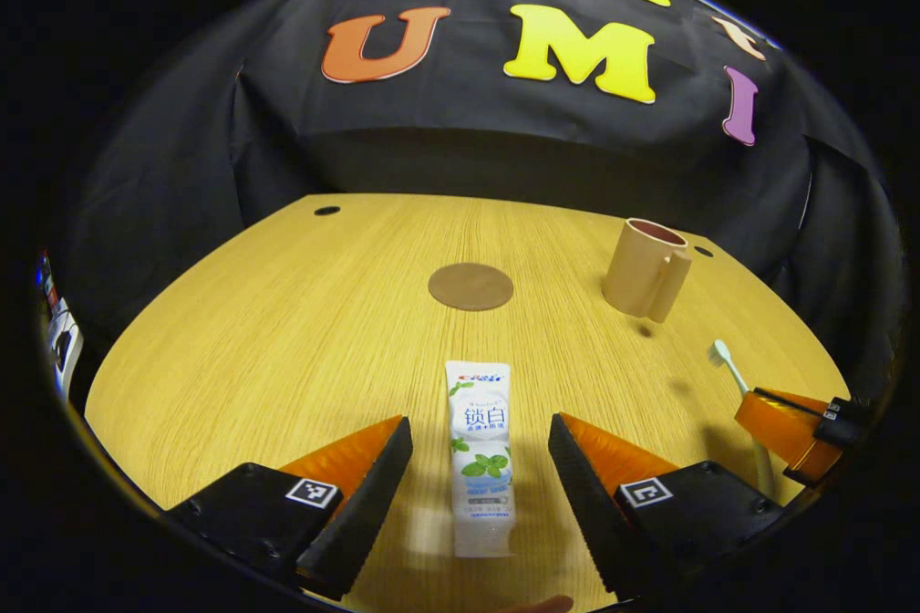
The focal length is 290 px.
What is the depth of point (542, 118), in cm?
46.5
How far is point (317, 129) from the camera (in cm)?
43.2
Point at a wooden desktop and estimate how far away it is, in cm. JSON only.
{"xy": [288, 333], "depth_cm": 22.1}
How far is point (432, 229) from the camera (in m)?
0.441
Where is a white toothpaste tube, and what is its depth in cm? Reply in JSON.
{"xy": [480, 456], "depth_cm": 14.7}
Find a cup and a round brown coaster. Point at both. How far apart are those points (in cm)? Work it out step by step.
Cup: pixel (646, 269), depth ≈ 25.4 cm
Round brown coaster: pixel (470, 286), depth ≈ 31.3 cm
Gap in the image plane ≈ 17.4 cm
Depth gap = 31.3 - 25.4 = 5.9 cm
Distance = sqrt(gap in the image plane^2 + depth gap^2) = sqrt(17.4^2 + 5.9^2) = 18.4 cm
